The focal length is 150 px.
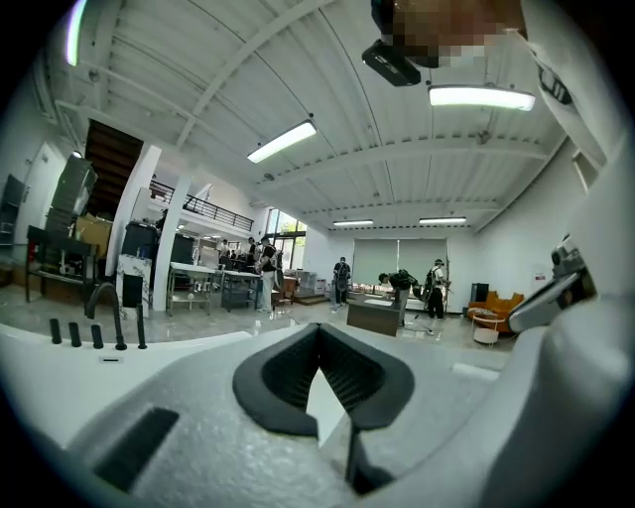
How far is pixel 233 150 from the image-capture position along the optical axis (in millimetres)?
2201

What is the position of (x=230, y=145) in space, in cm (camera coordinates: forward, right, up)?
(207.2, -150.3, 181.7)

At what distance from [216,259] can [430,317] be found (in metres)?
6.032

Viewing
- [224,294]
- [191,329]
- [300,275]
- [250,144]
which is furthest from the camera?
[300,275]

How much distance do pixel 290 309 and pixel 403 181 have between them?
3.929m

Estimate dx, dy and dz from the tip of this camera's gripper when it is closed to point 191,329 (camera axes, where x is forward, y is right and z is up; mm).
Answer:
(1408, -1689, -1021)

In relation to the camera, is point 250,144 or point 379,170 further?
point 379,170

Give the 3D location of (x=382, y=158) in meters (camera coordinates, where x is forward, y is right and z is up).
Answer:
(1.886, 0.946, 1.338)

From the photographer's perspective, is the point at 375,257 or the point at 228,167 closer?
the point at 228,167

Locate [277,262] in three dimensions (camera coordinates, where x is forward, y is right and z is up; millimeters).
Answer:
(3254, -892, -277)

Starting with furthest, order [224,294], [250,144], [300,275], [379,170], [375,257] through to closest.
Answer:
[300,275] > [375,257] > [224,294] > [379,170] > [250,144]

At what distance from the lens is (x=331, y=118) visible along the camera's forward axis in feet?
5.146

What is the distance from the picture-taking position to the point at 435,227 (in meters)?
4.479

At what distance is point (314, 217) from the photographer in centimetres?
484.9

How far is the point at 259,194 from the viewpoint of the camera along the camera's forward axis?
3.446m

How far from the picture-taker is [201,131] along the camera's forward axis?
168.0 centimetres

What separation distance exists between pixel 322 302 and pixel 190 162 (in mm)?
5243

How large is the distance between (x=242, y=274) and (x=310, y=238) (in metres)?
3.555

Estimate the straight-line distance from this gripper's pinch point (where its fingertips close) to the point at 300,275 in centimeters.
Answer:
592.6

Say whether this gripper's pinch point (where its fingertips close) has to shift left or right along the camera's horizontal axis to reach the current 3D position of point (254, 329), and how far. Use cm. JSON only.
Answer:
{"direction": "left", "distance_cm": 98.5}

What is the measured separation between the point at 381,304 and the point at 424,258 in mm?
4370

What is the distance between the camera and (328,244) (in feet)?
18.855

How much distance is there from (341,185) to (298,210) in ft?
6.426

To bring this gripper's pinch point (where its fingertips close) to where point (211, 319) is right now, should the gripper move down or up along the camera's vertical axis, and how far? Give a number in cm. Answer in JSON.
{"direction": "down", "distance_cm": 109.1}

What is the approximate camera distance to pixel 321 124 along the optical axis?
1.684 m

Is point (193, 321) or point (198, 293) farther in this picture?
point (198, 293)

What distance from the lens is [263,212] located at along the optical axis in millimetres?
5232
